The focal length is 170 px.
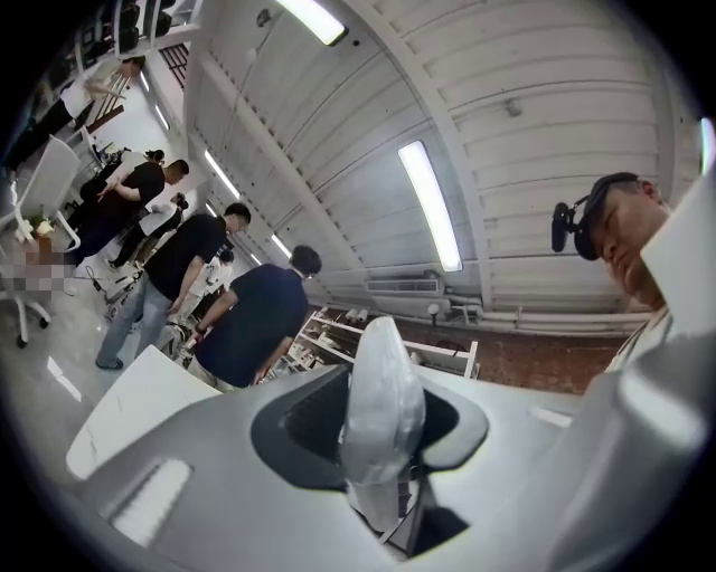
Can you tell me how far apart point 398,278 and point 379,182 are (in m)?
1.539

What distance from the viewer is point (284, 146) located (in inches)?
72.66

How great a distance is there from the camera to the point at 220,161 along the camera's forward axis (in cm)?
261.5

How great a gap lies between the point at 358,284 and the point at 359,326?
3.236 feet

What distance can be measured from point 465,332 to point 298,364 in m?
2.625

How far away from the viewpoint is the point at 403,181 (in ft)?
5.143

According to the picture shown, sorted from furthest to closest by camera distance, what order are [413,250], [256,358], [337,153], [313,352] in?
[313,352] > [413,250] > [337,153] > [256,358]

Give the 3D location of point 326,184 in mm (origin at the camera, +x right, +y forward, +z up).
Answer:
(-449, 2047, 1330)

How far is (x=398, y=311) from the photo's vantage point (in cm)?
291.3

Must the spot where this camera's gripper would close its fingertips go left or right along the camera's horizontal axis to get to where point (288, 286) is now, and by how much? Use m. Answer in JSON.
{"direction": "left", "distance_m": 0.429}

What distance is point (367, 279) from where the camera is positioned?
3.092 meters

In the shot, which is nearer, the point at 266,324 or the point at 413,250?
the point at 266,324

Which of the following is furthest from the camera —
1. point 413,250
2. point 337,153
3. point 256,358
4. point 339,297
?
point 339,297

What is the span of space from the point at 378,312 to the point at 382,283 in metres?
0.916

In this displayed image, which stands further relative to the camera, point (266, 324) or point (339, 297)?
point (339, 297)

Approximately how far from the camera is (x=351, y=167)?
5.528ft

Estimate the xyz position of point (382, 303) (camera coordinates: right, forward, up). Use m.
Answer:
(0.401, 3.010, -0.347)

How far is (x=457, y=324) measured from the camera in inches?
88.28

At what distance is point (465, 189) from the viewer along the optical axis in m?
1.163

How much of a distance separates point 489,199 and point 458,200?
29.8cm

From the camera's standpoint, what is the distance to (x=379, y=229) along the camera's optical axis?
2216 mm

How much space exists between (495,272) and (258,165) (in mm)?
3875

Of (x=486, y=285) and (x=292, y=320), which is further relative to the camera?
(x=486, y=285)

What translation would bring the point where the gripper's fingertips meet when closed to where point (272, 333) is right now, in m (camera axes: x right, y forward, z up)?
(-0.500, 0.763, -0.226)

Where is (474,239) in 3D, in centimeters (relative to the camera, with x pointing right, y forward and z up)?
(109.2, 139.8, 42.4)

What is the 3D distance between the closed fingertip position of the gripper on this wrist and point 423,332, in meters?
2.748

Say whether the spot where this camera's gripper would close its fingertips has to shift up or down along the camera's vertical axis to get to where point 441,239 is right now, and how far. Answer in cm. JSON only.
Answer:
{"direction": "up", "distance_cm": 45.5}
